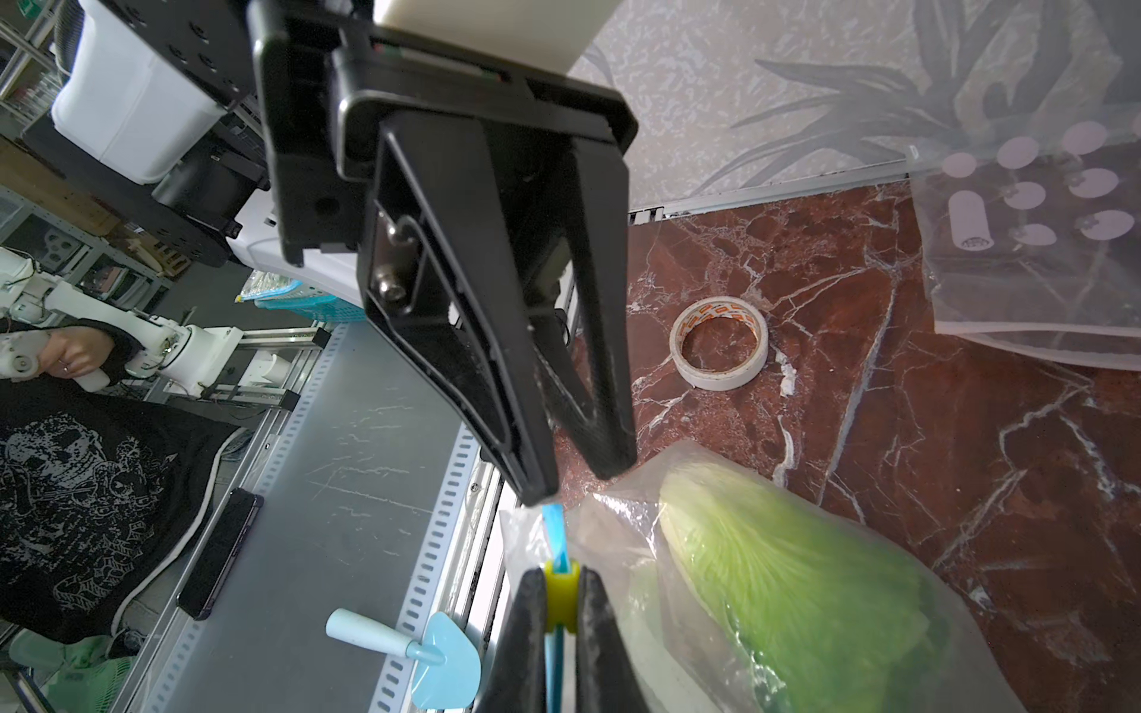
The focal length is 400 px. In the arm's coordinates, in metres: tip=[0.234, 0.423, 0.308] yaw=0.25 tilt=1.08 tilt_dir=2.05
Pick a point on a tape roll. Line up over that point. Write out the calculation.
Tape roll: pixel (715, 308)
Going straight down, the gripper lands at: (703, 623)
Error right in the image ≈ 0.065 m
Error up in the image ≈ 0.269 m
Image right, in the arm's axes = (cos(yaw), sin(yaw)) = (cos(0.25), sin(0.25)) = (0.969, 0.247)
Image up, in the arm's axes = (-sin(yaw), cos(yaw)) = (-0.247, 0.969)
Move = error right × image right + error up × image up = 0.065 × (0.969, 0.247) + 0.269 × (-0.247, 0.969) = (-0.003, 0.277) m
New position = tip + move = (0.234, 0.423) + (-0.003, 0.277) = (0.231, 0.700) m
Distance to move = √((-0.003)² + 0.277²) = 0.277 m
Lined up before moving (within 0.02 m)? 0.277 ≥ 0.02, so no
